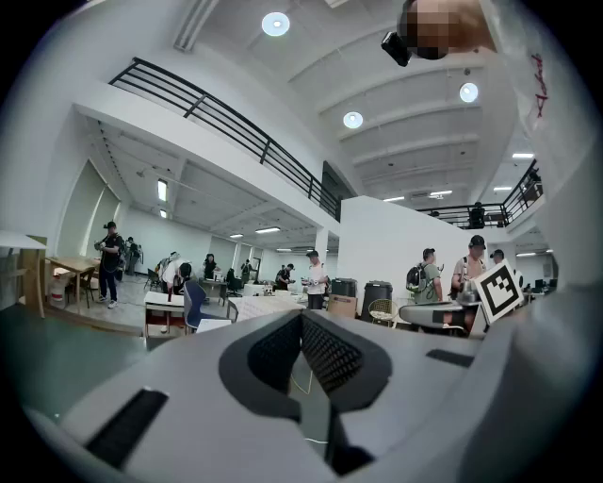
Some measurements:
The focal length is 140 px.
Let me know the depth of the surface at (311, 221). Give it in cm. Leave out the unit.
342.9

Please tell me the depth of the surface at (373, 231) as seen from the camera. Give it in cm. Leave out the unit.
387.8

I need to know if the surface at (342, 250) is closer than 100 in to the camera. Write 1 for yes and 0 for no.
0

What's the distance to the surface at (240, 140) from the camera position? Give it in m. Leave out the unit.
2.158

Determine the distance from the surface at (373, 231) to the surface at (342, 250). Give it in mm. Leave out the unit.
1084

